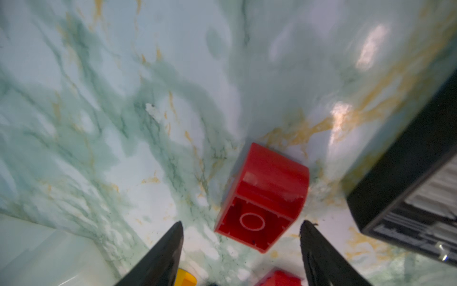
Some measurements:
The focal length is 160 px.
wrist camera: gripper needs up or down to point at the small red brick located at (269, 182)? -> up
right of the claw: the small red brick located at (269, 182)? -> Yes.
